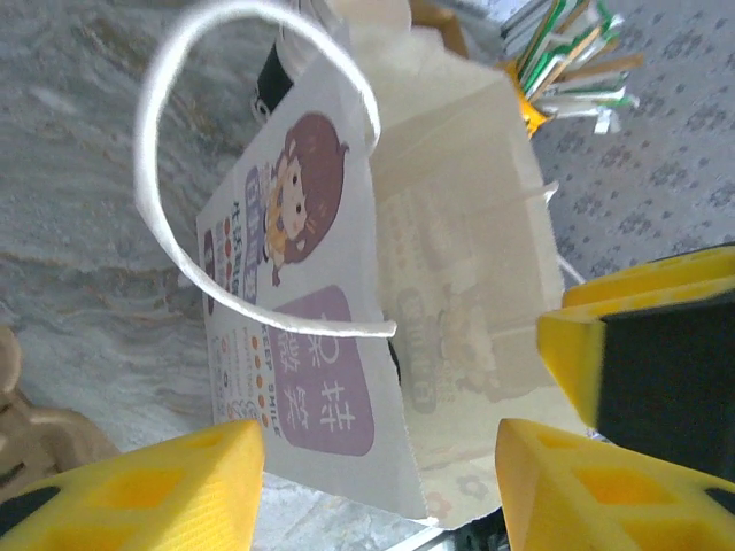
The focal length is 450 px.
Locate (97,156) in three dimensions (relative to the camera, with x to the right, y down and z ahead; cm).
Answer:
(-23.3, -10.1, 37.6)

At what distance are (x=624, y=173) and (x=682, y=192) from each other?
0.093 m

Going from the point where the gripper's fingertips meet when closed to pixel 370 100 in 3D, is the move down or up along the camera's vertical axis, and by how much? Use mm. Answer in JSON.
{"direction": "up", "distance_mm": 96}

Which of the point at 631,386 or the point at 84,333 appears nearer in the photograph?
the point at 631,386

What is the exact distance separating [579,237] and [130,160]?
27.87 inches

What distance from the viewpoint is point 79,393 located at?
33.3 cm

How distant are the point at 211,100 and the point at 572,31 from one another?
441 millimetres

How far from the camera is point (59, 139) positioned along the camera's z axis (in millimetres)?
363

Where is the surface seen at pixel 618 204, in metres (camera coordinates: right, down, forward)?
(0.406, -0.118, 0.740)

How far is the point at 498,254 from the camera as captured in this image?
10.69 inches

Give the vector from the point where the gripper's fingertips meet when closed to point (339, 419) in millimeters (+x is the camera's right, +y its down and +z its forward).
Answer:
(-16, 28, 104)

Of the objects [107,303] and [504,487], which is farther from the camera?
[107,303]

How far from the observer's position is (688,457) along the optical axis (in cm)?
11.7

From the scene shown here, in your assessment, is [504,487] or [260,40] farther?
[260,40]

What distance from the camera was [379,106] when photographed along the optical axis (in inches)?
10.52

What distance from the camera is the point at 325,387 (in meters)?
0.204

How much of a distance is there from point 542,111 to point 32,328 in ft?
1.981

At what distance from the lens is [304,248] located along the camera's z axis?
217 millimetres

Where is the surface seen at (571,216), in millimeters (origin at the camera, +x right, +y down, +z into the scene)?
(356, -108, 807)

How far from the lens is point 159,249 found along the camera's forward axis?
1.275 feet

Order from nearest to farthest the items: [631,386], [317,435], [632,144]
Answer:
1. [631,386]
2. [317,435]
3. [632,144]

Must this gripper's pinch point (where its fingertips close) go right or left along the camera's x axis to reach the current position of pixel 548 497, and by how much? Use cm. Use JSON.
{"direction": "right", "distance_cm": 2.5}

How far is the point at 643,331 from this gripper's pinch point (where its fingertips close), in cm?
7.8

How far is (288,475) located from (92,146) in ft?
1.044

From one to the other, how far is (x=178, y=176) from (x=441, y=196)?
251 millimetres

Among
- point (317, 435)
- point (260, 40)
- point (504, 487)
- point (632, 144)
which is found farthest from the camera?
point (632, 144)

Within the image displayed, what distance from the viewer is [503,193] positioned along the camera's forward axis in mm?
268
